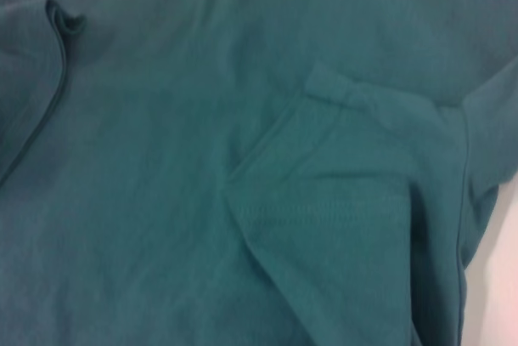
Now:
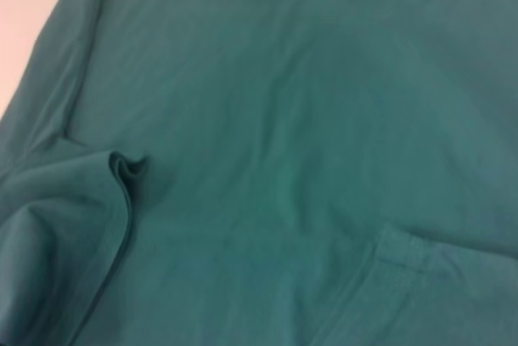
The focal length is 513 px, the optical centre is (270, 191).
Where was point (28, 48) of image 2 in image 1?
out of view
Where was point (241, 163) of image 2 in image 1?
[181, 28]
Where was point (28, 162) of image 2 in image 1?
out of view
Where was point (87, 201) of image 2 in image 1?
[18, 54]
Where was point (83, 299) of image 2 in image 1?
[13, 145]
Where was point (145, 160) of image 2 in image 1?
[82, 18]
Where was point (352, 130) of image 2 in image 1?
[291, 3]
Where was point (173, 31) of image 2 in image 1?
out of view
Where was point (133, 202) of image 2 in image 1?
[68, 59]
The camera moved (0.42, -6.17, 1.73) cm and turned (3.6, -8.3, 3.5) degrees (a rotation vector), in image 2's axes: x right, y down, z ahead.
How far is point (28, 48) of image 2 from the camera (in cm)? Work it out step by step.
Same point in image 1: out of view, so can't triangulate
Estimated depth: about 43.8 cm
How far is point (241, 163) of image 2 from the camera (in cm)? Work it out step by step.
Same point in image 1: (181, 28)
Lens distortion: small
With the camera's turn undone = (181, 28) rotated by (-3.6, 8.3, -3.5) degrees = (249, 68)
Shift in y = 68 - 163 = -95 px
Pixels from centre = 68 - 191 = -123 px
Depth = (focal length * move down - pixels from centre * move ahead) / shift = (513 * (-6.17) - (-123) * 1.73) / (-95) = (-3165.21 - (-212.79)) / (-95) = -2952.42 / (-95) = 31.1 cm
